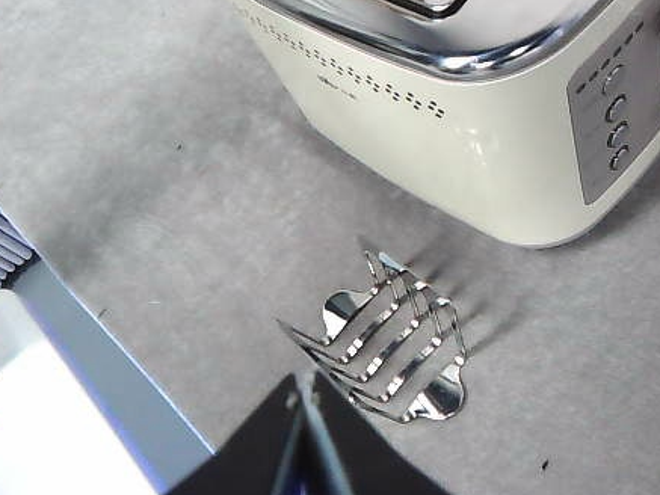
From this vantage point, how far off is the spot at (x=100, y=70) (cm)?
Depth: 68.1 cm.
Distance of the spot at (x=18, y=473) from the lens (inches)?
I'd say 19.6 in.
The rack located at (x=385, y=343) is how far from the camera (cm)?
Roughly 43.1 cm.
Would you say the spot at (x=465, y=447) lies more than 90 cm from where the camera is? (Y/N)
N
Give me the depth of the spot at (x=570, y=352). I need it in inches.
It's 15.2 in away.
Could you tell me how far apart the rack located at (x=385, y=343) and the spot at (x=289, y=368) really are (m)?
Looks like 0.068 m.
